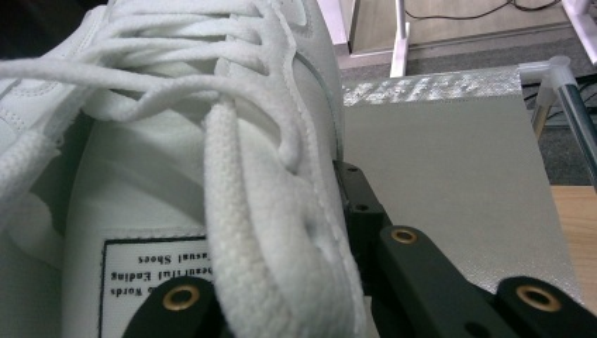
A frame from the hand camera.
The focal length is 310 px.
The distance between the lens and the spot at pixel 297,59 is 9.7 cm.
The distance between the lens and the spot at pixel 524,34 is 138.6 cm.
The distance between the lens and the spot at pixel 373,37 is 170.9 cm.
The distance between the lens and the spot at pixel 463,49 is 144.1 cm.
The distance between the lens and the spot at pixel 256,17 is 9.6 cm.
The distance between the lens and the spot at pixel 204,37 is 9.1 cm.
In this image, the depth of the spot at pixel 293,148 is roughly 7.1 cm.
